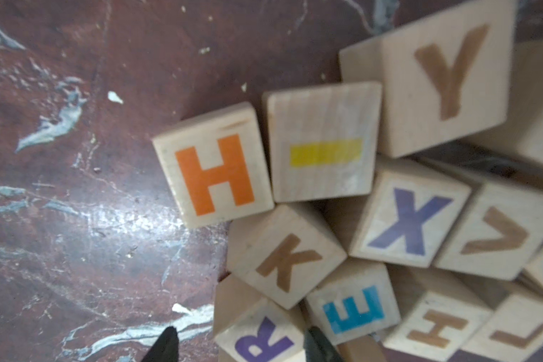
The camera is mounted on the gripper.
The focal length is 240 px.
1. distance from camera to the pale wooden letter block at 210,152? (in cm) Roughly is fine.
7 centimetres
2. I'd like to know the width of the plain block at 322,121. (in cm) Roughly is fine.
3 centimetres
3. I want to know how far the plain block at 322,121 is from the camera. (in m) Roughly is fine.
0.07 metres
